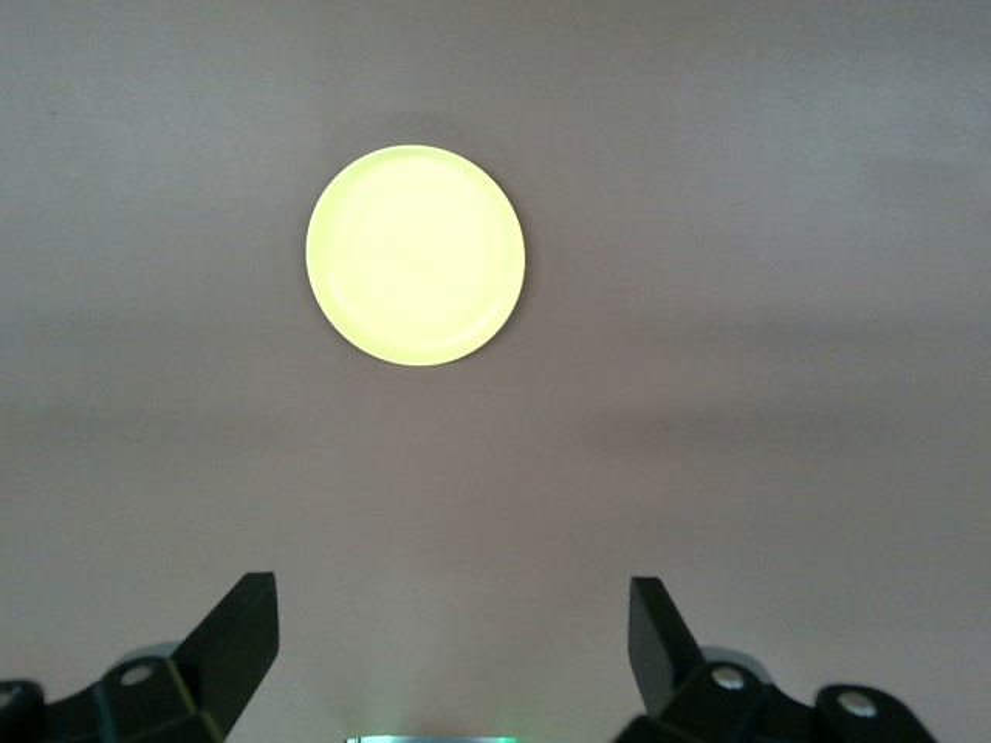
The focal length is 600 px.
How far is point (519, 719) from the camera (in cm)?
66.2
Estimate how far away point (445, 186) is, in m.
0.500
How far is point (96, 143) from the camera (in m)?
0.494
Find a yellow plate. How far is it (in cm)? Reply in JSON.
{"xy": [414, 239], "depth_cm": 51.4}
